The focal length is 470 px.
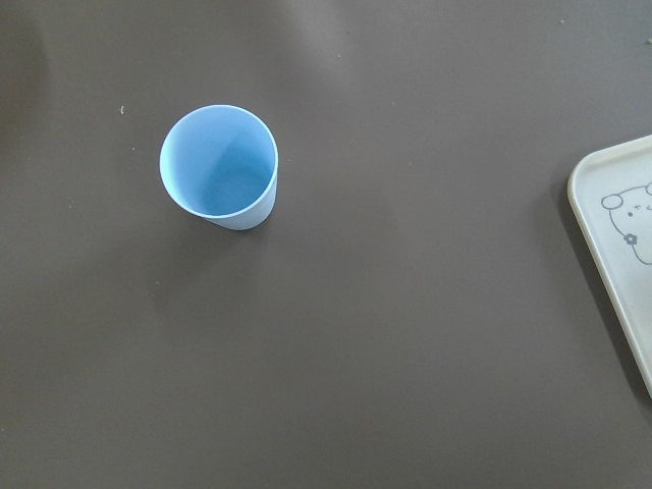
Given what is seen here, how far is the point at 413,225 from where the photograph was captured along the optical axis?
1.267ft

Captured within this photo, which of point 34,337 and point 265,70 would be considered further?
point 265,70

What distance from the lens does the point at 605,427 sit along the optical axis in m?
0.359

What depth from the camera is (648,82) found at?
41.2 cm

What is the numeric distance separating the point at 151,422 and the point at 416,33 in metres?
0.389

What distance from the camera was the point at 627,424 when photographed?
359mm

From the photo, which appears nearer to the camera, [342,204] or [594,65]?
[342,204]

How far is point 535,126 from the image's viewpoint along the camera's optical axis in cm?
40.3

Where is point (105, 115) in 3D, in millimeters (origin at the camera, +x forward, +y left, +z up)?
(401, 187, 112)

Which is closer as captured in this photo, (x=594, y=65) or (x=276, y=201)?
(x=276, y=201)

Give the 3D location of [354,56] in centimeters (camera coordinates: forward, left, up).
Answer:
(41.3, -2.4, 16.6)

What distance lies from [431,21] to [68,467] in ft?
1.530

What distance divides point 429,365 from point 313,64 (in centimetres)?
27.0

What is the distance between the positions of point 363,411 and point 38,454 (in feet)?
0.801

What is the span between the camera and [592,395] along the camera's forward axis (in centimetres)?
36.3

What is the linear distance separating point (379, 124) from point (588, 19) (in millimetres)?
216

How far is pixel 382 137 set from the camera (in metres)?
0.400

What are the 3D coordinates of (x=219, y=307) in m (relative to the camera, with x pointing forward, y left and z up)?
(0.372, 0.084, -0.047)

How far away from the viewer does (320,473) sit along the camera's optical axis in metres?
0.351

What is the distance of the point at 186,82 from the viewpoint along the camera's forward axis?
1.337ft

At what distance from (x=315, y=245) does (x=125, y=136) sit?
18.5cm
